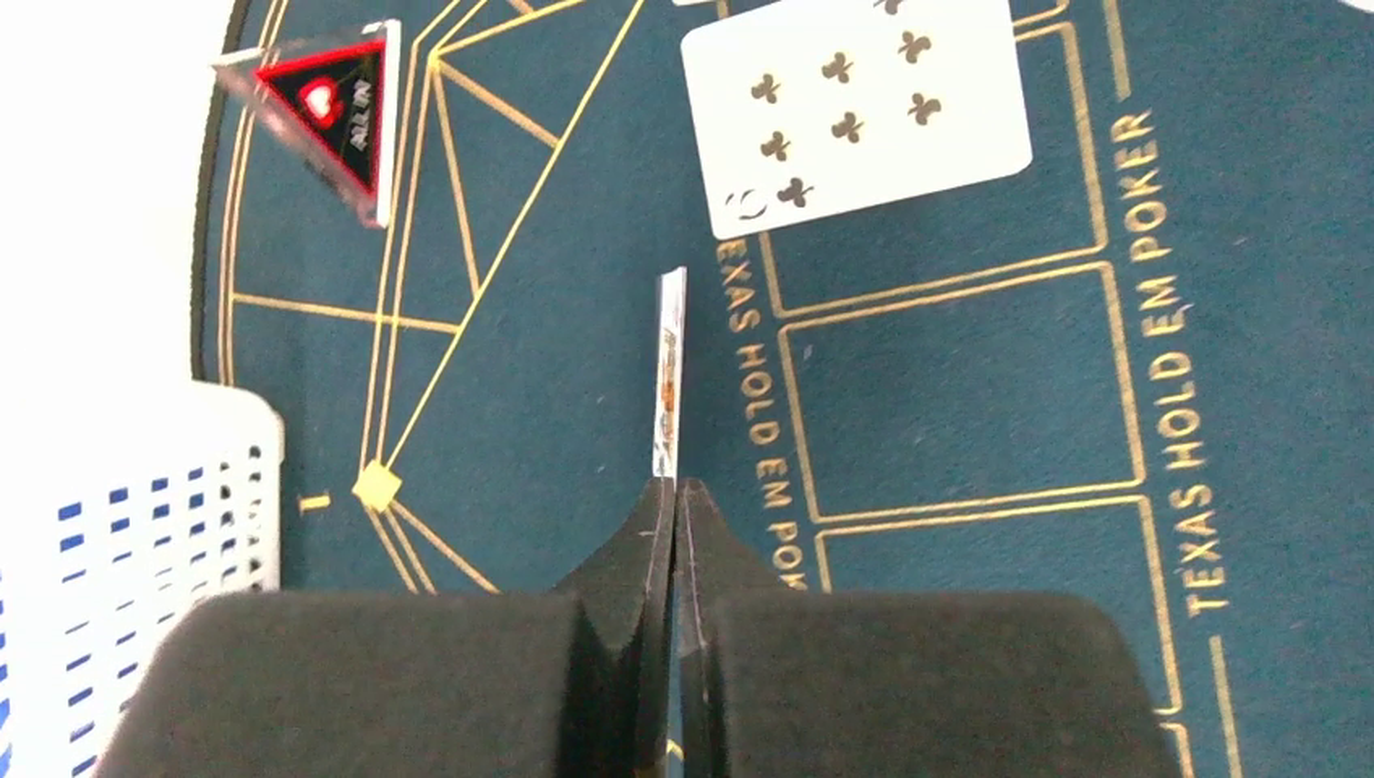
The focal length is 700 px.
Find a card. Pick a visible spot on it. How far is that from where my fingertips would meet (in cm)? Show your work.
Where the fingertips would meet: pixel (680, 484), depth: about 14.9 cm
Card: pixel (856, 96), depth: about 19.7 cm
Ahead = object depth - fingertip depth = 19.7 - 14.9 = 4.8 cm
Right of the fingertips: about 4.9 cm
Down from the fingertips: about -10.4 cm
Straight-line distance = sqrt(ahead^2 + right^2 + down^2) = sqrt(4.8^2 + 4.9^2 + (-10.4)^2) = 12.5 cm
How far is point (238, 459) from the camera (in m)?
0.246
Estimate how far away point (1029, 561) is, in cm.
19.4
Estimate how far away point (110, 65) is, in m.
0.287
